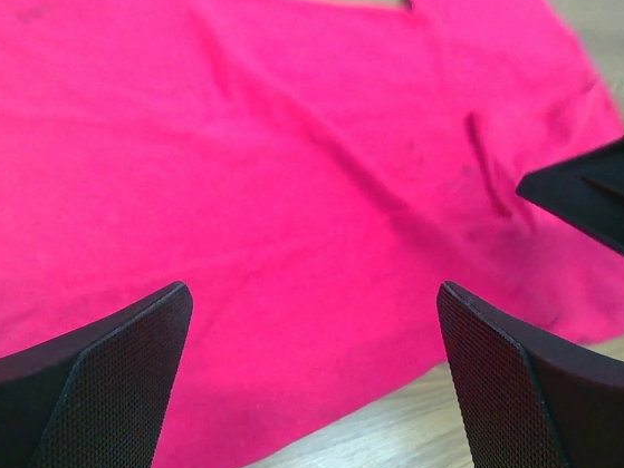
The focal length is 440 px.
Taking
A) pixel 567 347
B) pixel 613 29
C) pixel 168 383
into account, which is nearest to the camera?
pixel 567 347

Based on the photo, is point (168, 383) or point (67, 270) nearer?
point (168, 383)

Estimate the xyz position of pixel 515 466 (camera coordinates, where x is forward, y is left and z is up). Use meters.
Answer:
(0.087, -0.042, -0.048)

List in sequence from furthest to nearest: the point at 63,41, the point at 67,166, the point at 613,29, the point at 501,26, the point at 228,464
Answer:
the point at 613,29 → the point at 501,26 → the point at 63,41 → the point at 67,166 → the point at 228,464

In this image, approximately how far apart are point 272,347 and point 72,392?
7.11 inches

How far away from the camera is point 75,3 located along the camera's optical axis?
0.935 ft

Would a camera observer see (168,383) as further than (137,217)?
No

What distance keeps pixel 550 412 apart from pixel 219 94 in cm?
27.9

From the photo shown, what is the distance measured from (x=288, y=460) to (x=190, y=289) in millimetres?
112

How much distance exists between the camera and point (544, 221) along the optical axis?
0.359 m

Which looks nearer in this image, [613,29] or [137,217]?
[137,217]

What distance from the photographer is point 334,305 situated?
0.280m

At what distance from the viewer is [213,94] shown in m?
0.298

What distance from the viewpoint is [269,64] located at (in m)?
0.321

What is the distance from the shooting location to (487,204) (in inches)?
13.72

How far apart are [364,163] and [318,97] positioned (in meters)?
0.061

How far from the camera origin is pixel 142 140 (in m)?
0.272

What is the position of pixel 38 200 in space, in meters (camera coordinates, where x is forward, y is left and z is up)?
(0.243, 0.149, 0.019)

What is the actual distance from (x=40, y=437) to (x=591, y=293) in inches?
15.69

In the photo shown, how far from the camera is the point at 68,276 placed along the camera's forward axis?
23.6 cm

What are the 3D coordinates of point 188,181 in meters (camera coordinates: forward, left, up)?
(0.274, 0.077, 0.033)

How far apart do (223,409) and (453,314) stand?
16.0 centimetres

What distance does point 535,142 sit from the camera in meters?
0.382
